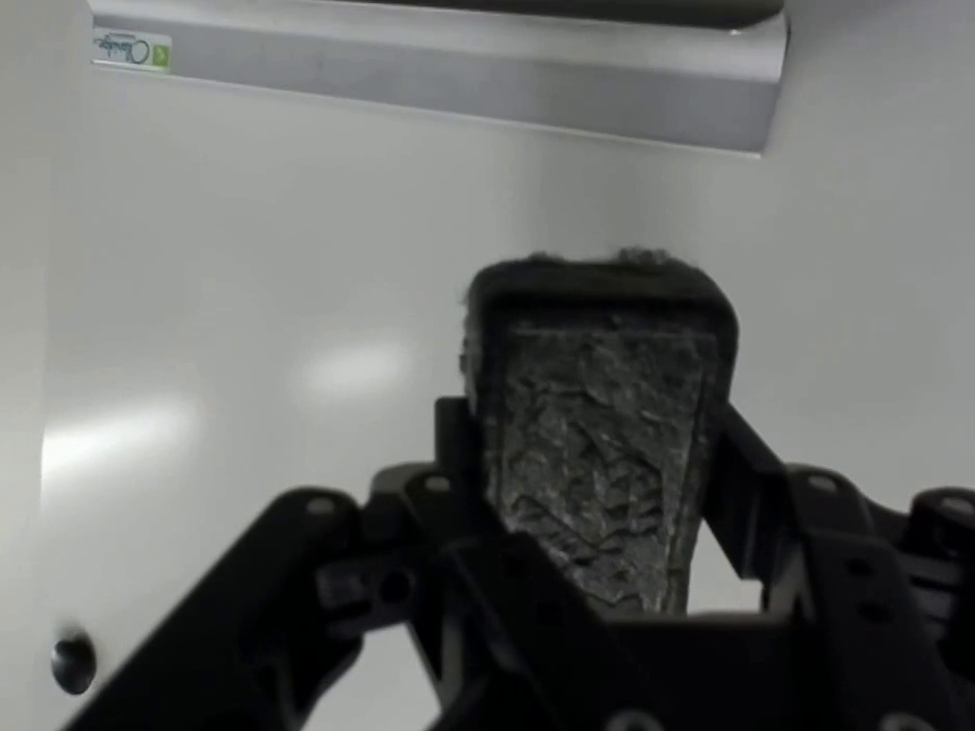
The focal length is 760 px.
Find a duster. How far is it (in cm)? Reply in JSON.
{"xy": [599, 398], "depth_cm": 14.0}
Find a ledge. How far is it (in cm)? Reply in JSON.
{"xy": [434, 71], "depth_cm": 28.6}
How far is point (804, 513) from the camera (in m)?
0.12
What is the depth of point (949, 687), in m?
0.07
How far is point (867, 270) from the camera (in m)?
0.23
